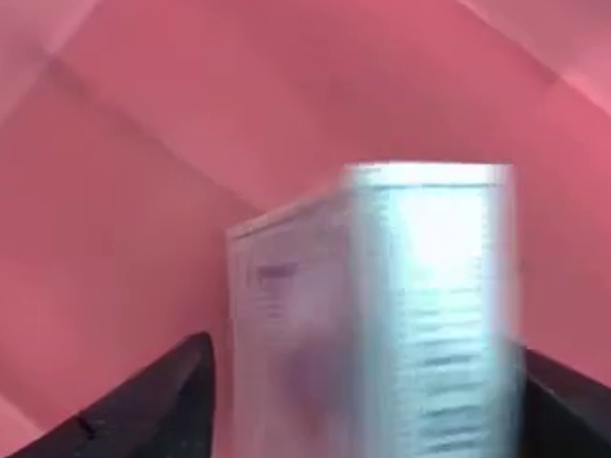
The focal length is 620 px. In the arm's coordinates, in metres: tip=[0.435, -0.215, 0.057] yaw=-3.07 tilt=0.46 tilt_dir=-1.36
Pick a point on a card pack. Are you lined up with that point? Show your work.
Card pack: at (382, 371)
Spot straight below the gripper: (356, 371)
Error right in the image ≈ 0.003 m
Error up in the image ≈ 0.002 m
Image right, in the arm's axes = (cos(yaw), sin(yaw)) = (cos(-3.07), sin(-3.07)) = (-0.997, -0.072)
Image up, in the arm's axes = (-sin(yaw), cos(yaw)) = (0.072, -0.997)
Move = error right * image right + error up * image up = 0.003 * (-0.997, -0.072) + 0.002 * (0.072, -0.997) = (-0.003, -0.002) m
Goal = tip + move = (0.435, -0.215) + (-0.003, -0.002) = (0.432, -0.217) m
Length of the move = sqrt((-0.003)^2 + (-0.002)^2) = 0.004 m
Lined up (within 0.02 m)? 0.004 < 0.02, so yes
